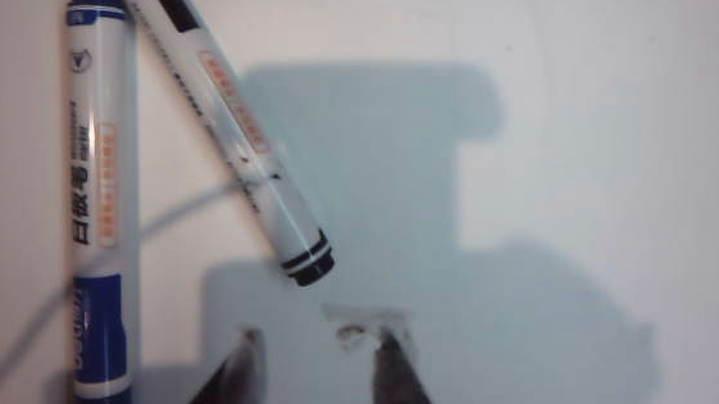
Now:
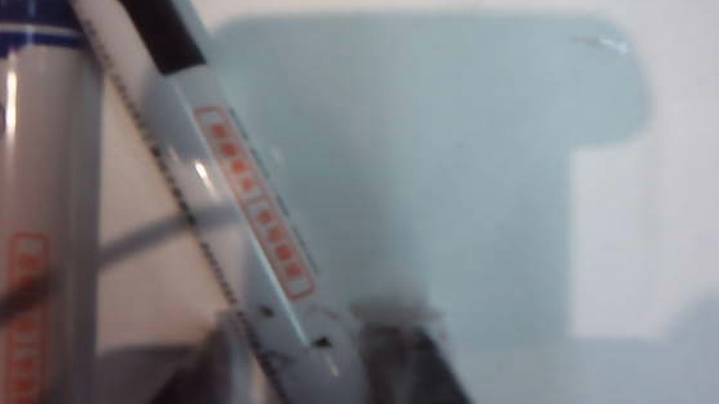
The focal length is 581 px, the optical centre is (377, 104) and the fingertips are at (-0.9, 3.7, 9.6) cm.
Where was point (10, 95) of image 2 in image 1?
[92, 45]
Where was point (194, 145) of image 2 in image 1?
[198, 71]
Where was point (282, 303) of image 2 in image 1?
[252, 155]
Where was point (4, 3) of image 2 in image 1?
out of view
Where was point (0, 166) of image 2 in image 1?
[88, 86]
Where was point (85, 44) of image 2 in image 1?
[129, 17]
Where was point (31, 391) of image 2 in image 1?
[111, 211]
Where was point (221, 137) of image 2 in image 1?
[213, 67]
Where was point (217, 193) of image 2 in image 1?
[213, 96]
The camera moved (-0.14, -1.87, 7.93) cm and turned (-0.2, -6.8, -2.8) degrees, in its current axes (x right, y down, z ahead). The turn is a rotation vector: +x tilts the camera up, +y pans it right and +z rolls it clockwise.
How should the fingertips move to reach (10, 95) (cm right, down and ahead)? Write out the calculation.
In image 1: (92, 45)
Lens distortion: small
Corrected for the turn = (92, 45) rotated by (0.2, 6.8, 2.8) degrees = (176, 34)
Shift in x = 176 - 10 = 166 px
Pixels from centre = 176 - 377 = -201 px
Depth = (focal length × move right - pixels from centre × move ahead) / shift = (581 × (-0.14) - (-201) × 7.93) / 166 = (-81.34 - (-1593.93)) / 166 = 1512.59 / 166 = 9.1 cm
Right of the camera = (x - centre x) × depth / focal length = (10 - 377) × 9.1 / 581 = -5.7 cm
Down from the camera = (y - centre y) × depth / focal length = (95 - 104) × 9.1 / 581 = -0.1 cm
From the fingertips = (right, down, depth) - fingertips = (-5.7, -0.1, 9.1) - (-0.9, 3.7, 9.6) = (-4.8, -3.8, -0.5) cm
Between the fingers? no
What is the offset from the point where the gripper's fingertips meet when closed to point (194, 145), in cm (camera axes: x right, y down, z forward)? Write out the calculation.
In image 1: (198, 71)
Lens distortion: small
Corrected for the turn = (198, 71) rotated by (0.2, 6.8, 2.8) degrees = (273, 63)
Shift in y = 63 - 145 = -82 px
Pixels from centre = 63 - 104 = -41 px
Depth = (focal length × move down - pixels from centre × move ahead) / shift = (581 × (-1.87) - (-41) × 7.93) / (-82) = (-1086.47 - (-325.13)) / (-82) = -761.34 / (-82) = 9.3 cm
Right of the camera = (x - centre x) × depth / focal length = (194 - 377) × 9.3 / 581 = -2.9 cm
Down from the camera = (y - centre y) × depth / focal length = (145 - 104) × 9.3 / 581 = 0.7 cm
From the fingertips = (right, down, depth) - fingertips = (-2.9, 0.7, 9.3) - (-0.9, 3.7, 9.6) = (-2.0, -3.0, -0.3) cm
Between the fingers? no
